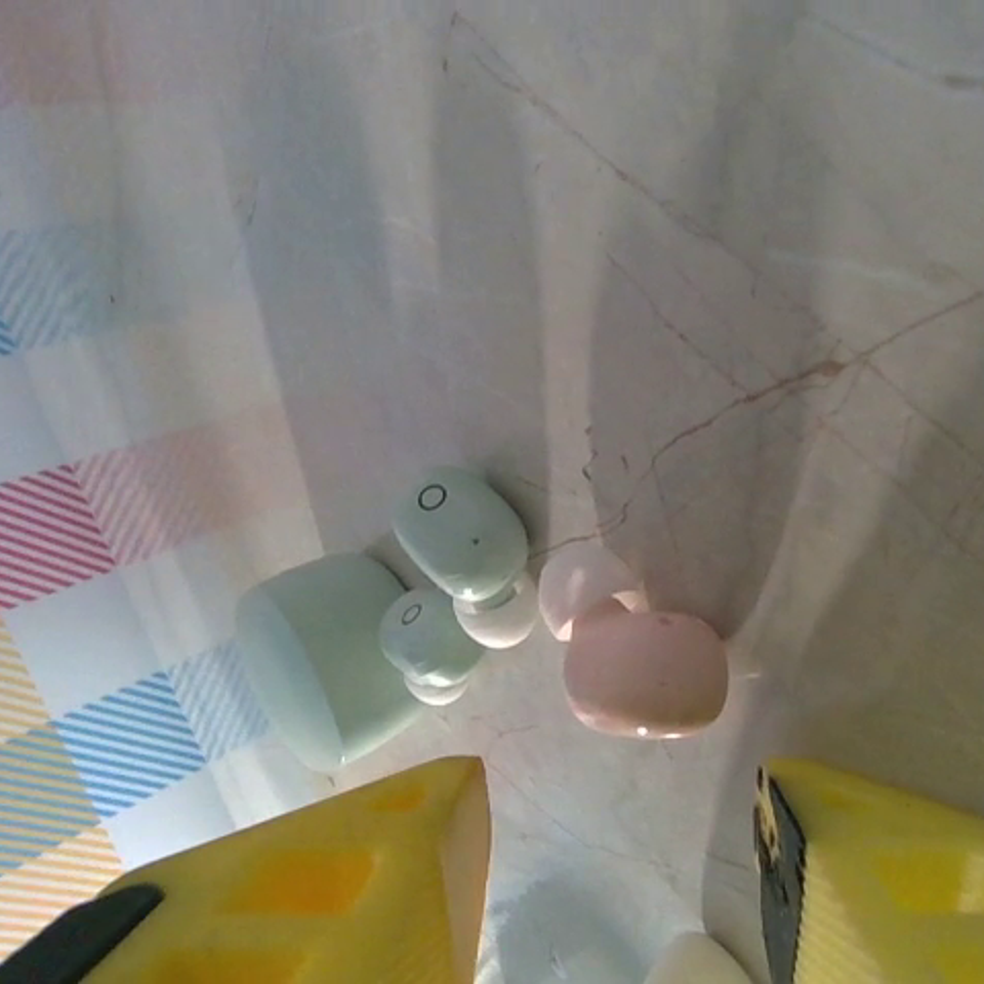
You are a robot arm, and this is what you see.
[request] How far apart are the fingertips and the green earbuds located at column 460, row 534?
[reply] 40 millimeters.
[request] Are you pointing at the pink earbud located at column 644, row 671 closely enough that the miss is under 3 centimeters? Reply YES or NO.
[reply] YES.
